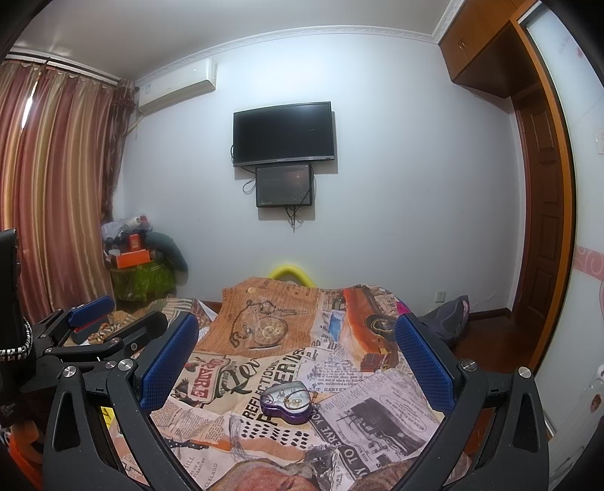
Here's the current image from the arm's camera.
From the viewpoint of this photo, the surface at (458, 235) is 1452 mm away.
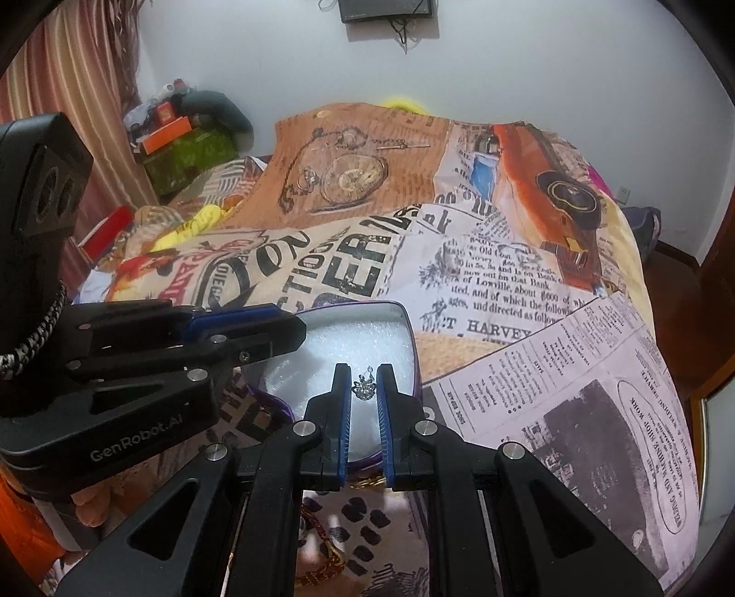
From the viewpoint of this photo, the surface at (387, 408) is 91 mm away.
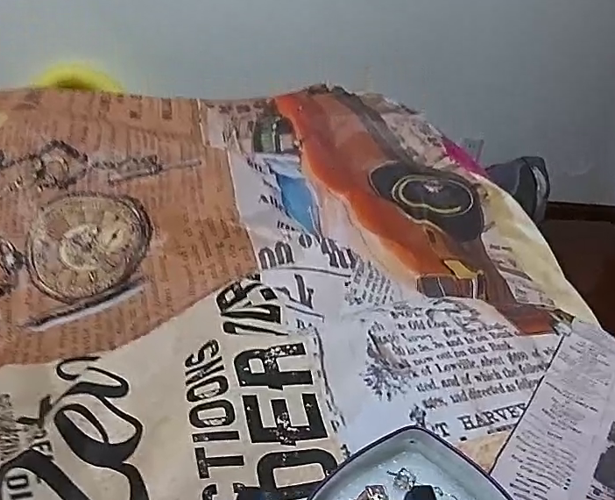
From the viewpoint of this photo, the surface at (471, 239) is 653 mm away.
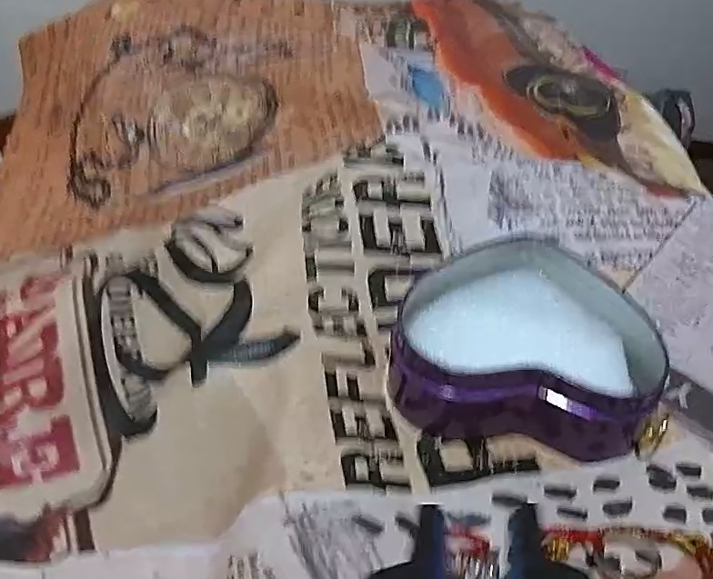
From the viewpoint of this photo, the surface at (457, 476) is 176 mm away.
